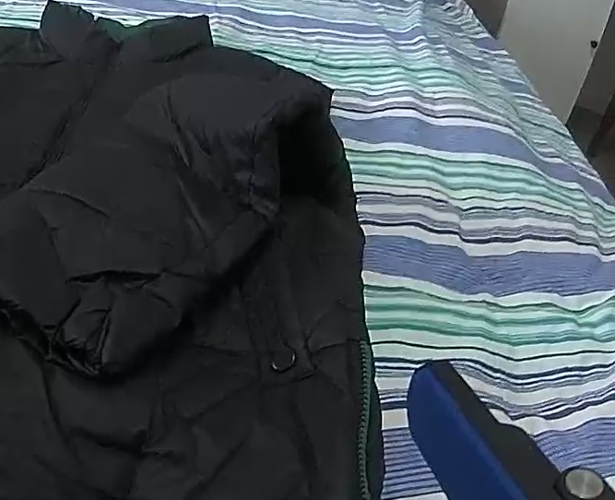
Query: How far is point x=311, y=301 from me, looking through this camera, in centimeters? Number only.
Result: 36.1
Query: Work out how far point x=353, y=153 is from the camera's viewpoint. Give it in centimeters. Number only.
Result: 58.8
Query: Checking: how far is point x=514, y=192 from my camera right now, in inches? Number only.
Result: 23.4
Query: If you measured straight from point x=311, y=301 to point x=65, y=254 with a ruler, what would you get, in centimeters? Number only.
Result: 15.5
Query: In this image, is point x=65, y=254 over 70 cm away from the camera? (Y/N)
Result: N
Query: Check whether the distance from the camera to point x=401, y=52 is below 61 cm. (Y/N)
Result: N
